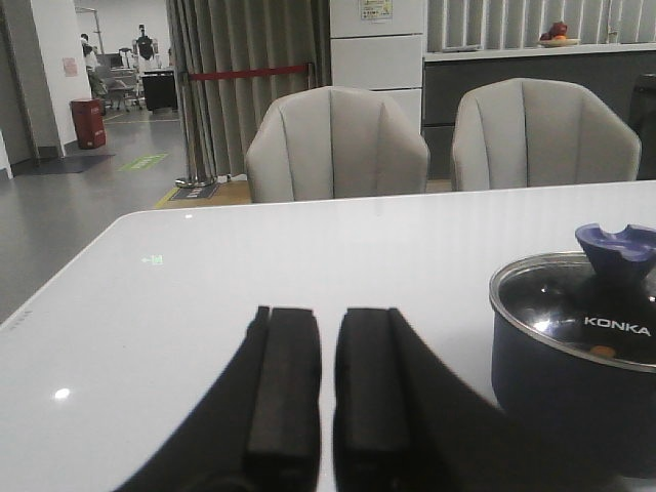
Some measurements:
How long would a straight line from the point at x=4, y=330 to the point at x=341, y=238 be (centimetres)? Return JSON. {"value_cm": 42.9}
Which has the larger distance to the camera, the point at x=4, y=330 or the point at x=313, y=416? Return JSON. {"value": "point at x=4, y=330"}
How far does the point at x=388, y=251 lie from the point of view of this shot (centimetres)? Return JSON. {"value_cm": 69.0}
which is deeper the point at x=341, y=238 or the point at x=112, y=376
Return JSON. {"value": "point at x=341, y=238"}
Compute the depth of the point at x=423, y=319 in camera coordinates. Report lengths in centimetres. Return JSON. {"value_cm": 51.7}
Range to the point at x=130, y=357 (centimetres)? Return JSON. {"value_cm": 48.5}
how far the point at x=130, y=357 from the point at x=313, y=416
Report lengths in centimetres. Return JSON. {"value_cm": 45.6}
